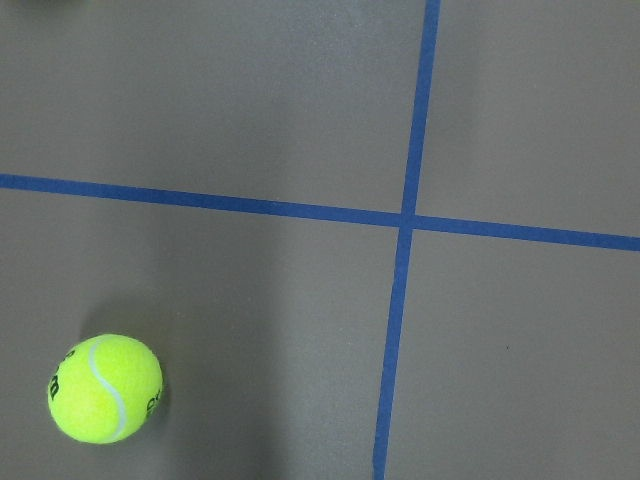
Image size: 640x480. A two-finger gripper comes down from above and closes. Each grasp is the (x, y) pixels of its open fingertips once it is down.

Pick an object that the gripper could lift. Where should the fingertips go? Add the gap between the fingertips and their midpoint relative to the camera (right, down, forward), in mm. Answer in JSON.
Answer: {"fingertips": [[67, 331], [157, 432]], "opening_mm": 89, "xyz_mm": [-138, 96, 306]}

